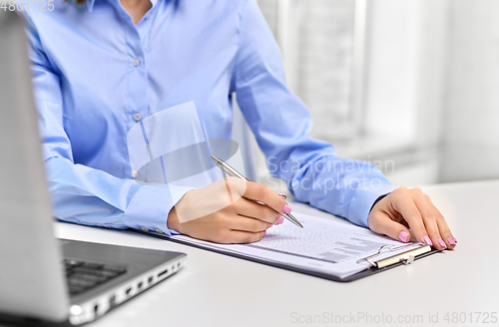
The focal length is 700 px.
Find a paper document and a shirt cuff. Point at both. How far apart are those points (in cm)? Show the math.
Paper document: pixel (313, 245), depth ≈ 77.5 cm
Shirt cuff: pixel (154, 207), depth ≈ 82.3 cm
Difference across the image ≈ 18.7 cm
Depth difference = 82.3 - 77.5 = 4.8 cm
Straight-line distance = √(difference across the image² + depth difference²) = √(18.7² + 4.8²) = 19.3 cm
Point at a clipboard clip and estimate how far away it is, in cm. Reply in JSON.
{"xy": [398, 256], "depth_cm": 73.8}
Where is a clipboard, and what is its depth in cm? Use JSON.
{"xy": [363, 273], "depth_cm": 69.9}
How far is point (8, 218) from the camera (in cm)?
51.1
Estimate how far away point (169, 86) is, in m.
1.06
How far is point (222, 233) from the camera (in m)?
0.79
